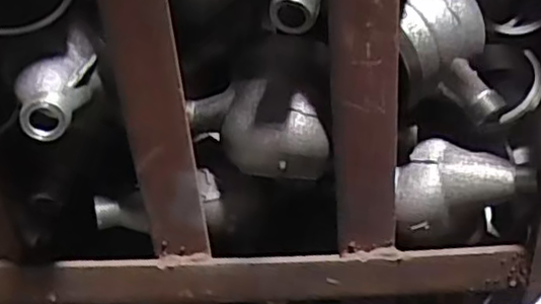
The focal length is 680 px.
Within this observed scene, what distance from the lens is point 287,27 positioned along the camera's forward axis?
36.8cm

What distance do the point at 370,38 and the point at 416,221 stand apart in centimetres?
14.6

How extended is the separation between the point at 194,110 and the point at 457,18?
179 millimetres

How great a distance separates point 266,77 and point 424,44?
3.99 inches

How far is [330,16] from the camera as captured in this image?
0.382 m

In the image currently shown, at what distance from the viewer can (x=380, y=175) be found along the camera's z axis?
1.443ft

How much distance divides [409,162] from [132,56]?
0.198 meters

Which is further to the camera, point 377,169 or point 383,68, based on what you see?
point 377,169

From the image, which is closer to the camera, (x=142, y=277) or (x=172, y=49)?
(x=172, y=49)

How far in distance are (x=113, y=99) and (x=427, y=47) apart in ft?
0.648

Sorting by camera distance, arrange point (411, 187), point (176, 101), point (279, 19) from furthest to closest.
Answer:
point (411, 187), point (176, 101), point (279, 19)

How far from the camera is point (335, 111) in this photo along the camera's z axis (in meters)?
0.418

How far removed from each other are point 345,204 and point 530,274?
0.143 m

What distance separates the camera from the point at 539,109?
0.482 m

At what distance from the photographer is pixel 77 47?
1.315ft

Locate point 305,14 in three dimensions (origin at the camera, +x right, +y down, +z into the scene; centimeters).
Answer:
(1.8, -7.2, 35.7)

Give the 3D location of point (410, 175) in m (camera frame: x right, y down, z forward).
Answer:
(0.096, 0.016, 0.460)

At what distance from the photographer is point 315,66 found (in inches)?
16.86

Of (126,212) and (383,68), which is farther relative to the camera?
(126,212)

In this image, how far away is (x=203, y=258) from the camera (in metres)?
0.483

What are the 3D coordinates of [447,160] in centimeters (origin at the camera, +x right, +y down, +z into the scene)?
(12.0, 0.6, 45.7)

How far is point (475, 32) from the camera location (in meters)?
0.437

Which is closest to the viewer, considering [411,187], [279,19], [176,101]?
[279,19]
